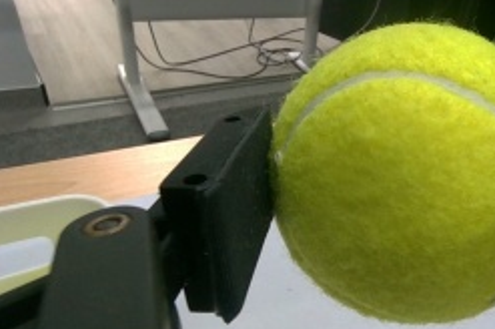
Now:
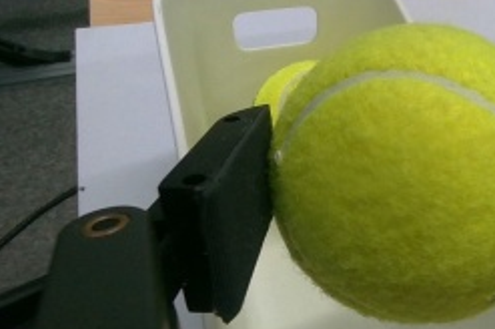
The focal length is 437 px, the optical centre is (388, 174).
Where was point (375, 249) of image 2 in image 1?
moved
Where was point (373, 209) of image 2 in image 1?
moved
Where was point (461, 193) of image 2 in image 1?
moved
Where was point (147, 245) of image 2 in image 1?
on the gripper
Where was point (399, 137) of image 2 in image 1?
moved
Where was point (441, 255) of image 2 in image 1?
moved
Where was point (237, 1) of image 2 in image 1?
out of view
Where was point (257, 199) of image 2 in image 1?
on the gripper
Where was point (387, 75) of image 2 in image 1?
moved
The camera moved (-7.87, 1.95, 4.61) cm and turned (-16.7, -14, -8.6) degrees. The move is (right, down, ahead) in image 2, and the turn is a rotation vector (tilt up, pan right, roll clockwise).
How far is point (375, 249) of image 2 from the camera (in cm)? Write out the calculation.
Same point in image 1: it moved, so can't triangulate
Estimated depth ≈ 8.6 cm
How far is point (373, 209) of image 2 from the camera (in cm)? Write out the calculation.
Same point in image 1: it moved, so can't triangulate
Estimated depth ≈ 8.5 cm
